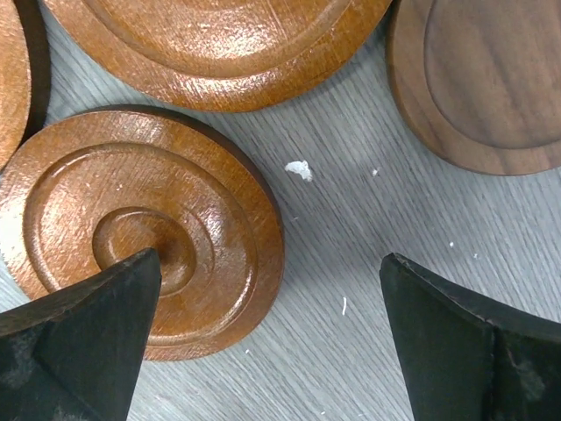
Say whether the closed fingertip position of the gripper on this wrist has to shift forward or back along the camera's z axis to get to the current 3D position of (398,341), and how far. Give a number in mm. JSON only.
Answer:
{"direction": "back", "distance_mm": 20}

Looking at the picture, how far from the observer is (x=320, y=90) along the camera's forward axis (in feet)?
0.418

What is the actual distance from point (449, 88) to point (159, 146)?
0.095 meters

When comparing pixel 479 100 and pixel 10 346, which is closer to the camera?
pixel 10 346

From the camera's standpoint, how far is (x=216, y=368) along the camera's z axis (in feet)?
0.602

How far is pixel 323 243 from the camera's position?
0.152 meters

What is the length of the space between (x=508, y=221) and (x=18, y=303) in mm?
212

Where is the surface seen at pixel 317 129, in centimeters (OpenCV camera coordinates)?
(1.3, -2.8, 13.3)

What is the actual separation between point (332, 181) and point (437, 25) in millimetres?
59

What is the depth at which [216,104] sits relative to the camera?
4.67 inches

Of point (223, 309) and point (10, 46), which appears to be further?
point (223, 309)

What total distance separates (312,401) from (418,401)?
9.4 centimetres

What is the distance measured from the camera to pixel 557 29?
0.113 meters

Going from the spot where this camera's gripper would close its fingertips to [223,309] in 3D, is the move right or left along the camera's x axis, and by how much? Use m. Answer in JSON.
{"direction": "left", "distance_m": 0.019}

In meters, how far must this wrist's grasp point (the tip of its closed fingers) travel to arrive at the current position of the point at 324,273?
0.025

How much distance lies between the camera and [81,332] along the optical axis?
0.295 feet

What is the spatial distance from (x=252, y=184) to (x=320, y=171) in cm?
2.6

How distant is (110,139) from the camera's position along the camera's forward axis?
0.411 ft

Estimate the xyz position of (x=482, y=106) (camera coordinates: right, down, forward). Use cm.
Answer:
(6.4, -3.3, 12.1)

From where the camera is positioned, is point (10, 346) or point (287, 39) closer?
point (10, 346)

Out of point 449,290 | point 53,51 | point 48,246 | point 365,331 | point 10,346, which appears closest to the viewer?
point 10,346

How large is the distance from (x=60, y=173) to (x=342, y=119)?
100 mm

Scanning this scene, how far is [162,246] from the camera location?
0.146 meters

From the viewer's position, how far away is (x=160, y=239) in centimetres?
14.5

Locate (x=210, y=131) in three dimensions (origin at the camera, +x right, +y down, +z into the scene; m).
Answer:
(-0.024, -0.027, 0.131)

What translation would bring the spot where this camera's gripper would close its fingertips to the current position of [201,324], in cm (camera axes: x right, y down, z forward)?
(-2.9, 2.8, 0.9)

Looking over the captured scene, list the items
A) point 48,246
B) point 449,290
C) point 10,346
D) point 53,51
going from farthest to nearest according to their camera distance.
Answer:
point 48,246 > point 53,51 > point 449,290 > point 10,346
